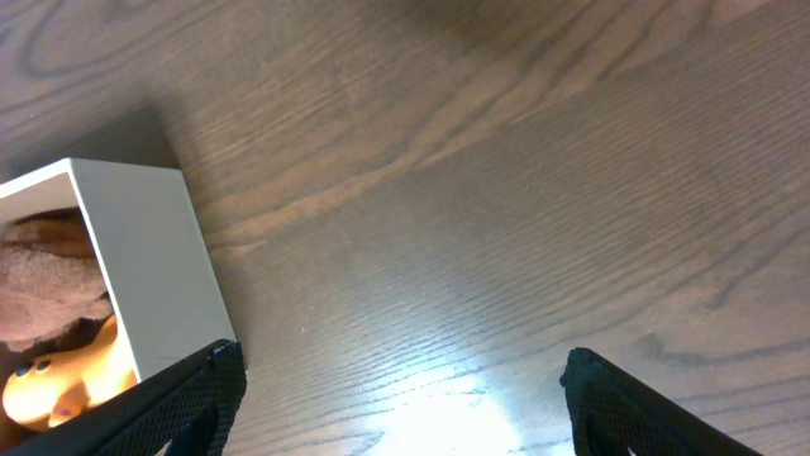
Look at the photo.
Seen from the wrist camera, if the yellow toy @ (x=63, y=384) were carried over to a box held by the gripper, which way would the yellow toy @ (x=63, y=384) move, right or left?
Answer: right
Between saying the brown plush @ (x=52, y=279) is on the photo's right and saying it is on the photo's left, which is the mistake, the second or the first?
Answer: the first
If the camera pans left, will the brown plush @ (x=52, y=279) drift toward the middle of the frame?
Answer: yes
